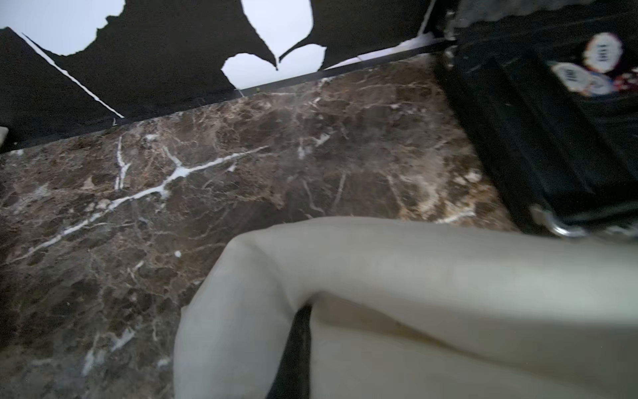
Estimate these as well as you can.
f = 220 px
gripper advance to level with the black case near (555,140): 5.8in
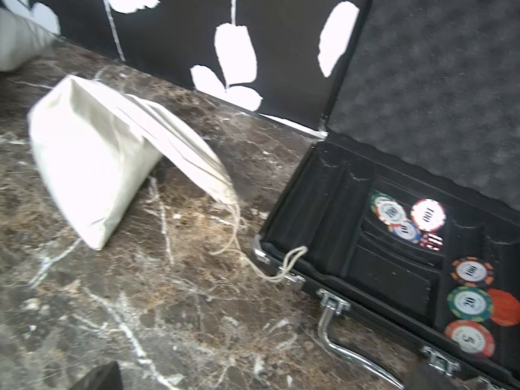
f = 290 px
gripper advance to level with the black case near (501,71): 10.9in
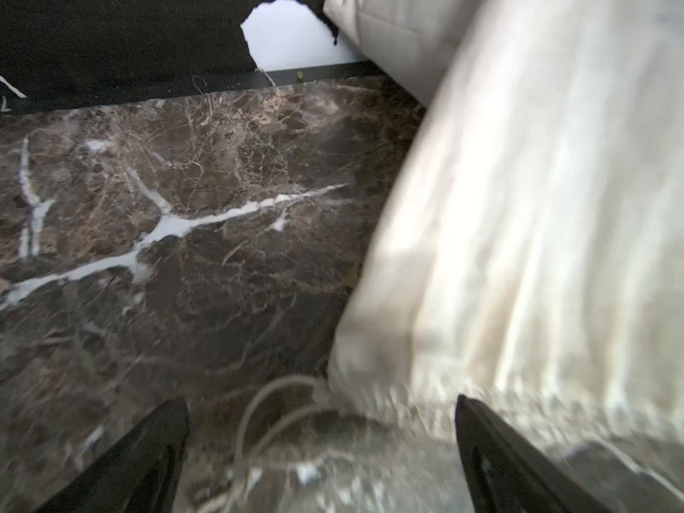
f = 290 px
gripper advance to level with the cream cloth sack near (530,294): 1.3in
